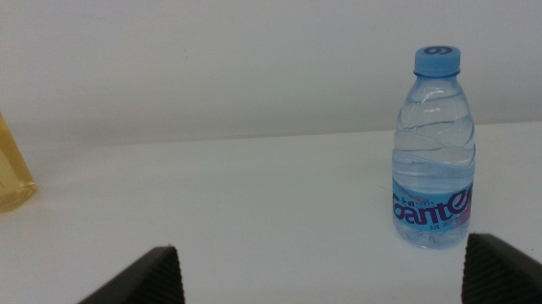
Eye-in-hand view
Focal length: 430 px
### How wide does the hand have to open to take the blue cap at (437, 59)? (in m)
I'd estimate 0.030 metres.

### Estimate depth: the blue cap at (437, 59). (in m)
Its depth is about 0.304 metres.

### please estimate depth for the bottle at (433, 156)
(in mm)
327 millimetres or so.

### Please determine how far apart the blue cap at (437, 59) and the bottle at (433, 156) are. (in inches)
It's about 2.8 inches.

